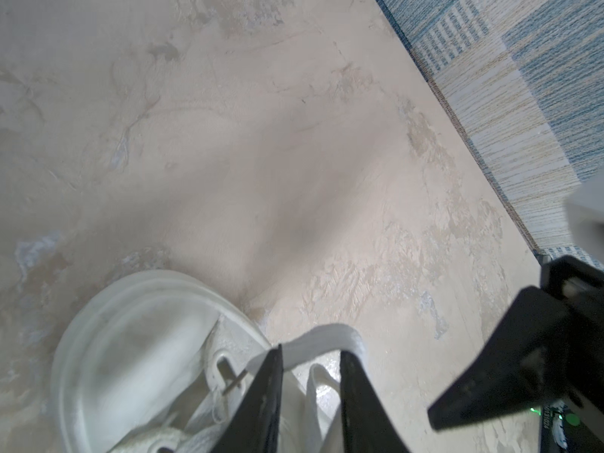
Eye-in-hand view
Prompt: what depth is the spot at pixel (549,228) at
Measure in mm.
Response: Roughly 504 mm from the viewpoint.

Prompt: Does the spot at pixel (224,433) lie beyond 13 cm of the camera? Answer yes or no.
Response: No

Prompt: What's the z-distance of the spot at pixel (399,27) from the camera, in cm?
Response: 45.4 cm, roughly.

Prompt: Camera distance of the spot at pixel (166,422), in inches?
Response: 4.8 in from the camera.

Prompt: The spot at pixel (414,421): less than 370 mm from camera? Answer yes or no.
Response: Yes

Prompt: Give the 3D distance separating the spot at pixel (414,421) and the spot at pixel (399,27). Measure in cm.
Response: I get 57.0 cm.

